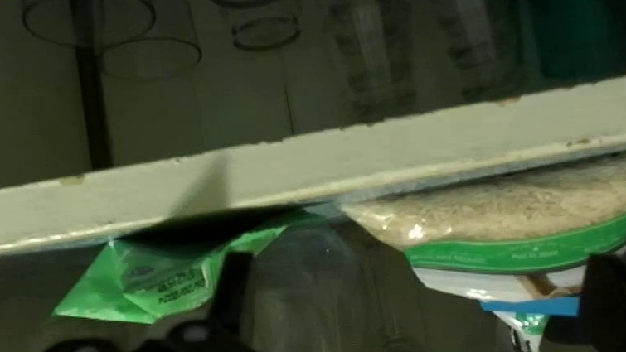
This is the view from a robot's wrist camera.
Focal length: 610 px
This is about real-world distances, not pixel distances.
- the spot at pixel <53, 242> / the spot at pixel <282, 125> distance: 33.9 centimetres
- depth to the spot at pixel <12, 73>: 41.4 centimetres
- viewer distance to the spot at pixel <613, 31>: 44.8 centimetres
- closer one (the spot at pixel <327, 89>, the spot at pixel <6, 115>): The spot at pixel <6, 115>
